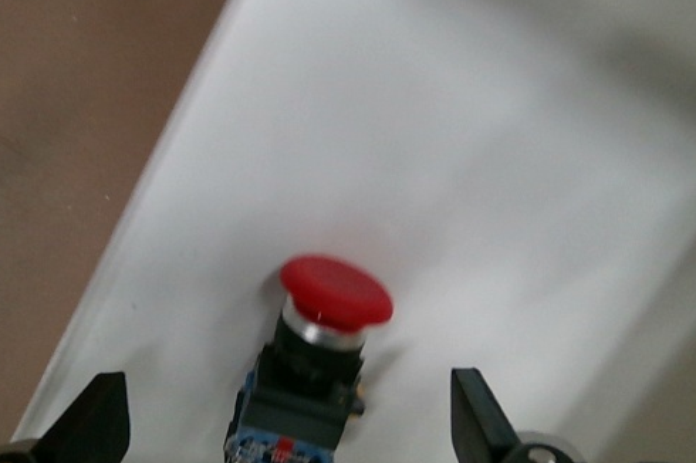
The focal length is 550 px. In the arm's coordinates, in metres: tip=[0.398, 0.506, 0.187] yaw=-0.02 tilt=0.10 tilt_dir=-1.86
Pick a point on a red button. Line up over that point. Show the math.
Red button: at (334, 296)
Where the gripper would land: (295, 340)
Gap right in the image: about 0.014 m
Gap up in the image: about 0.015 m
Image right, in the arm's axes = (cos(yaw), sin(yaw)) = (cos(-0.02), sin(-0.02)) = (1.000, -0.020)
Image up, in the arm's axes = (-sin(yaw), cos(yaw)) = (0.020, 1.000)
Move = gap right * image right + gap up * image up = 0.014 * (1.000, -0.020) + 0.015 * (0.020, 1.000) = (0.014, 0.015) m
New position = tip + move = (0.398, 0.506) + (0.014, 0.015) = (0.412, 0.521) m
Distance to move = sqrt(0.014^2 + 0.015^2) = 0.021 m
Lined up already (within 0.02 m)? 0.021 >= 0.02, so no
